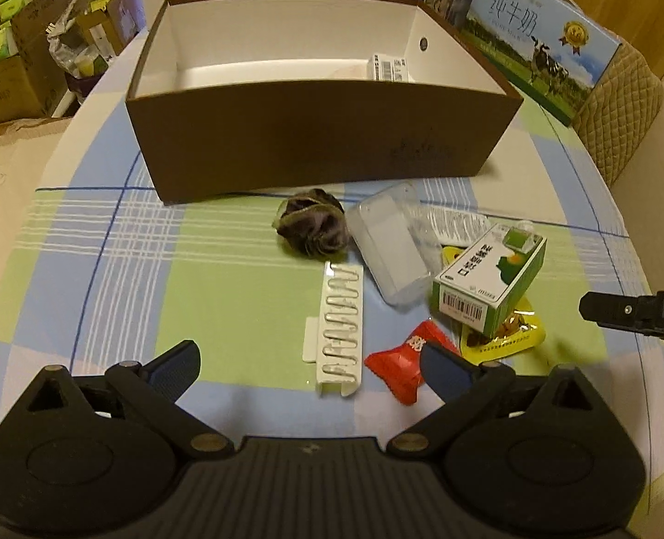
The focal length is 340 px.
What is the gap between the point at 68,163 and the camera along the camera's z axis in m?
0.290

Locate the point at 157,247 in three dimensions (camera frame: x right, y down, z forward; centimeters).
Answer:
(-14.9, -1.8, 26.6)

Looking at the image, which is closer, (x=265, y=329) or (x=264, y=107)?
(x=264, y=107)

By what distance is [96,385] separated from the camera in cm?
7.7

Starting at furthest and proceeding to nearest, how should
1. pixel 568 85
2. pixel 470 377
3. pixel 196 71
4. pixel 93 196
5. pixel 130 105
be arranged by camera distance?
pixel 568 85, pixel 196 71, pixel 93 196, pixel 130 105, pixel 470 377

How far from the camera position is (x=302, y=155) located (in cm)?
27.7

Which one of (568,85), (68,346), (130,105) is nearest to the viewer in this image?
(130,105)

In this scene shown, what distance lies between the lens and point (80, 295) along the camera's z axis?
0.232 metres

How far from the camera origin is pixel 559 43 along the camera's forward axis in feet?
1.271

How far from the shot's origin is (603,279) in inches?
12.96

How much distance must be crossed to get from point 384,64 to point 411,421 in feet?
1.104

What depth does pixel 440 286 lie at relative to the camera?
246mm

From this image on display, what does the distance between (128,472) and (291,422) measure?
0.187 m

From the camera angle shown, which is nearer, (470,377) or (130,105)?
(470,377)

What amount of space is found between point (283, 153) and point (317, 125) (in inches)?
1.52

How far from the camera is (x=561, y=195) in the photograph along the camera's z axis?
38.3 centimetres

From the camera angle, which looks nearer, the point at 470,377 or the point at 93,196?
the point at 470,377

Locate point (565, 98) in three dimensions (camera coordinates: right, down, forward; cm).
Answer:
(41.5, -29.3, 44.5)

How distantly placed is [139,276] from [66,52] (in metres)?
0.954

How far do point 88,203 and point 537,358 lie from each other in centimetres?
45.4

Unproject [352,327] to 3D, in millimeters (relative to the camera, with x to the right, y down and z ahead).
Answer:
(13, 36, 215)

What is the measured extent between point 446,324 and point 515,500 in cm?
24.0

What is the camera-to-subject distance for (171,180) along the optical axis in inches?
10.36
